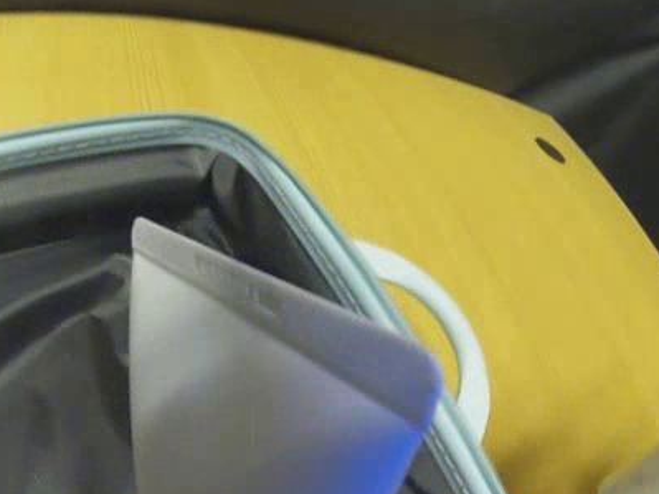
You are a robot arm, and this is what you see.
### What distance is the spot at pixel (200,88) from the camera at? Round it. Write numbers in words.
Forty-three centimetres

### What distance is the spot at pixel (456,446) from the camera at? Round it. Write numbers in words.
Nineteen centimetres

### What distance is the spot at pixel (573,342) from the camera at? Round it. Write numbers in words.
Forty-one centimetres

